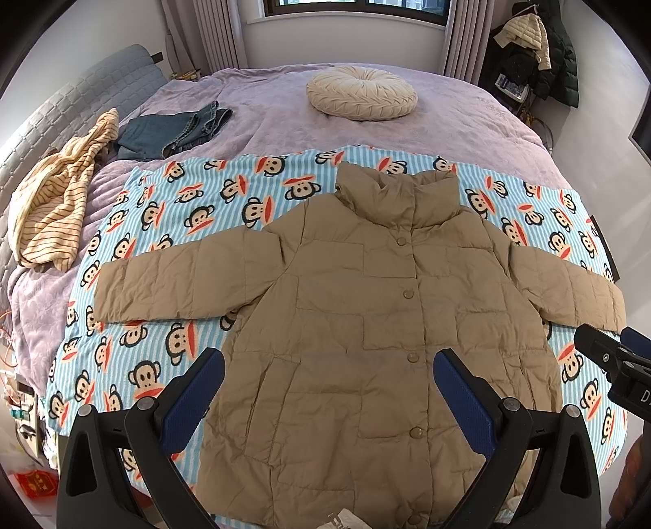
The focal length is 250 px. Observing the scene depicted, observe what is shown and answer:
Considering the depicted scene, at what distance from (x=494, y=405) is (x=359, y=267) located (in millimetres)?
338

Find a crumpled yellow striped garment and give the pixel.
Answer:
[57,195]

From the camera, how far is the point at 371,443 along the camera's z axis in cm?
25.5

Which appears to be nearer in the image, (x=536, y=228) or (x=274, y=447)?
(x=274, y=447)

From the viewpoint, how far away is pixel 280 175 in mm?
536

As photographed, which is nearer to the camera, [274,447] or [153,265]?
[274,447]

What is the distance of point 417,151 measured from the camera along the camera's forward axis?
56.7 cm

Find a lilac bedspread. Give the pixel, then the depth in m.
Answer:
(265, 110), 0.724 m

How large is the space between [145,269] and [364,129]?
66.0 centimetres

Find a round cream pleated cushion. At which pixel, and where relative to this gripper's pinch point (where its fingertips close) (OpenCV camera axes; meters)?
(362, 92), offset (0.100, -0.566, 0.446)

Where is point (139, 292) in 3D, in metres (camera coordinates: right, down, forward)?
(-0.371, 0.028, 0.393)

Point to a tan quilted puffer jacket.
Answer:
(358, 318)

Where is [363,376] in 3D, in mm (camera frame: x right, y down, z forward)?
(46, 126, 304)

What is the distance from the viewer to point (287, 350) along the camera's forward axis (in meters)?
0.334

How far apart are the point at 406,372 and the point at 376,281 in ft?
0.481

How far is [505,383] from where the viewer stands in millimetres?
278

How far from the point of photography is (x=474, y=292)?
363mm

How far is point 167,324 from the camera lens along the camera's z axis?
382 mm

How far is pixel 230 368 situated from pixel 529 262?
0.563 metres

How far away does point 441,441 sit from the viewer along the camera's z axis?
0.810ft

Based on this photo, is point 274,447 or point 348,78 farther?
point 348,78
